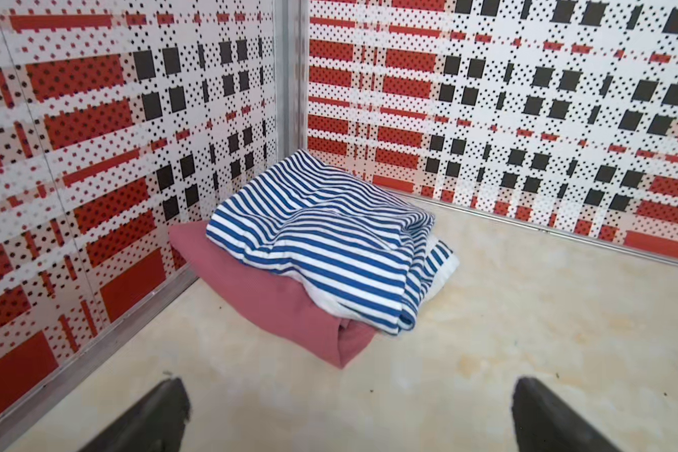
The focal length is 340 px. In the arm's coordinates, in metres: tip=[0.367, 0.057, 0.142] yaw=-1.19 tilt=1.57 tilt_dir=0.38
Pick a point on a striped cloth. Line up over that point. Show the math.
Striped cloth: at (309, 224)
Going straight down, the gripper lands: below the image
Error right in the image ≈ -0.024 m
Error up in the image ≈ 0.191 m
Image right, in the arm's axes = (cos(yaw), sin(yaw)) = (cos(-1.19), sin(-1.19)) = (0.372, -0.928)
Image up, in the arm's axes = (-sin(yaw), cos(yaw)) = (0.928, 0.372)
Move = error right × image right + error up × image up = -0.024 × (0.372, -0.928) + 0.191 × (0.928, 0.372) = (0.168, 0.093) m
Target = tip + move = (0.367, 0.057) + (0.168, 0.093) = (0.535, 0.150) m
Length of the move = √(0.168² + 0.093²) = 0.192 m
Lined up already (within 0.02 m)? 0.192 ≥ 0.02, so no
